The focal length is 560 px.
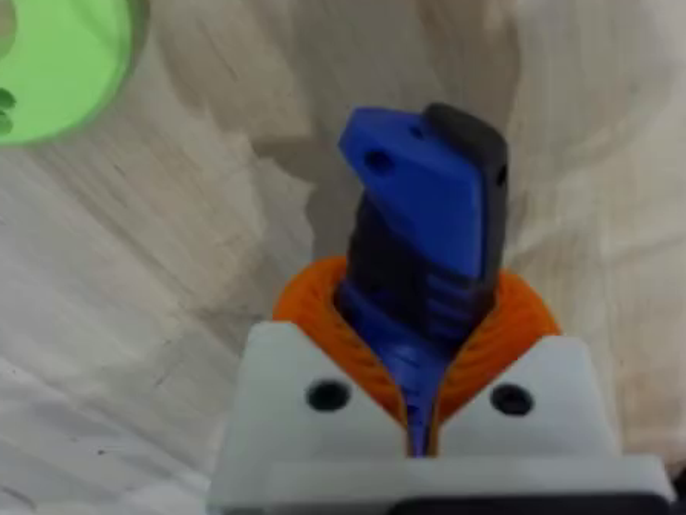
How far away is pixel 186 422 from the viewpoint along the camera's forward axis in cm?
32.8

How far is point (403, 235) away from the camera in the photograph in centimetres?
15.8

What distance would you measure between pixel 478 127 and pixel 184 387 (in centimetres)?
21.7

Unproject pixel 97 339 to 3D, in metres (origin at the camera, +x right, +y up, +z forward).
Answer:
(-0.111, -0.037, 0.268)

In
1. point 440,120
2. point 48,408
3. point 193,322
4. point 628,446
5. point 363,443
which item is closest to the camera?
point 363,443

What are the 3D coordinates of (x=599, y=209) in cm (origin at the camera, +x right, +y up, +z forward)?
(11.0, 2.1, 23.1)

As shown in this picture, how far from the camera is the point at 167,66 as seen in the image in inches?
6.95

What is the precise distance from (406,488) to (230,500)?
3.6 centimetres

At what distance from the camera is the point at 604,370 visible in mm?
327

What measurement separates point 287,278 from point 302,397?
0.116m

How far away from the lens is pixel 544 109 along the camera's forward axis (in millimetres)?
194

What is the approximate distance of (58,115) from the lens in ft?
0.539

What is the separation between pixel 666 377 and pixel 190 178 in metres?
0.313

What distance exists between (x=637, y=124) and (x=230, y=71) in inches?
5.84

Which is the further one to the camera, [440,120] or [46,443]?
[46,443]

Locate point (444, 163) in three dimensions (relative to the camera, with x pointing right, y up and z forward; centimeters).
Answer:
(2.7, 2.5, 14.3)

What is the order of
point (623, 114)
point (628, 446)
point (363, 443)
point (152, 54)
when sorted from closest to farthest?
point (363, 443) → point (152, 54) → point (623, 114) → point (628, 446)

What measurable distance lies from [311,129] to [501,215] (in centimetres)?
7.5

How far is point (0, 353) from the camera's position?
10.62 inches

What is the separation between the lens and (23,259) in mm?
229

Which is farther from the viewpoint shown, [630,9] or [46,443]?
[46,443]

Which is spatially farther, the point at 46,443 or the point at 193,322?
the point at 46,443

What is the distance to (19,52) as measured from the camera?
15.1cm
